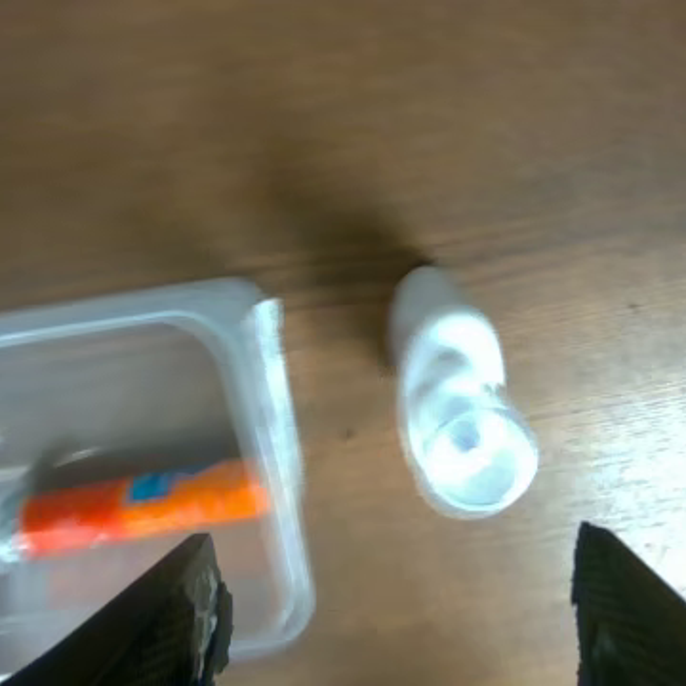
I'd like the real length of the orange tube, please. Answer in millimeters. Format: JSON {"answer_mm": 115}
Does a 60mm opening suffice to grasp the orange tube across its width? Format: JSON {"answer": true}
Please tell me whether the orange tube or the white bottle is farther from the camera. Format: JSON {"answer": "orange tube"}
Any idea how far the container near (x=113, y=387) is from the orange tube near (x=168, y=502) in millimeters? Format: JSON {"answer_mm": 62}
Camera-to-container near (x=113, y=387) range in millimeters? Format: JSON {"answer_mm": 294}
